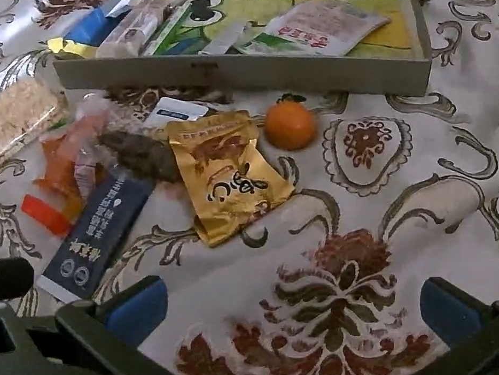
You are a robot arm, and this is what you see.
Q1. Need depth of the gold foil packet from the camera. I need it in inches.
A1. 9.7

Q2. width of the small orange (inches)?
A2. 1.4

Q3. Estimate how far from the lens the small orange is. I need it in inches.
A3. 10.5

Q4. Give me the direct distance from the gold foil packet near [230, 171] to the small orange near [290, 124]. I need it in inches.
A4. 2.1

